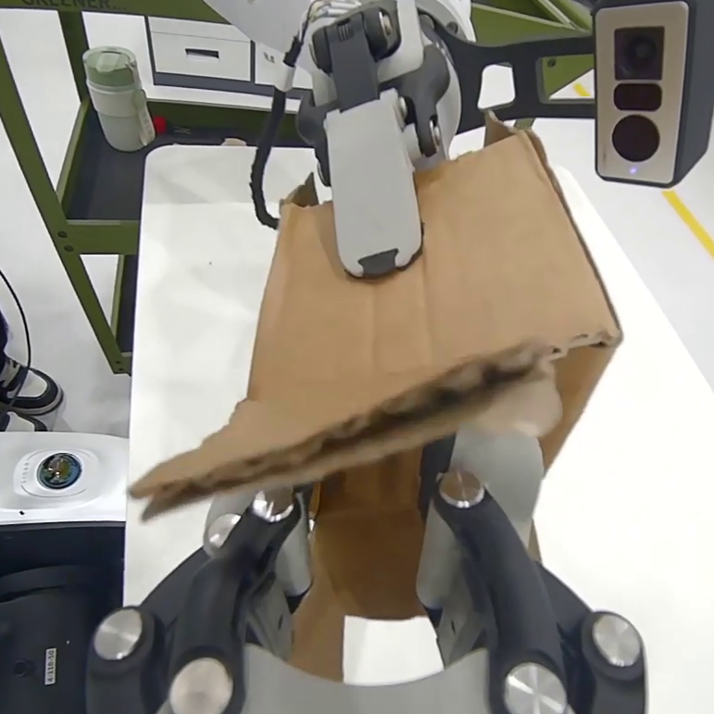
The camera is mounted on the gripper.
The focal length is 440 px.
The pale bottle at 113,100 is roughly 3.1 inches across.
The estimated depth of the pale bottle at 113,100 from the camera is 26.1 inches.
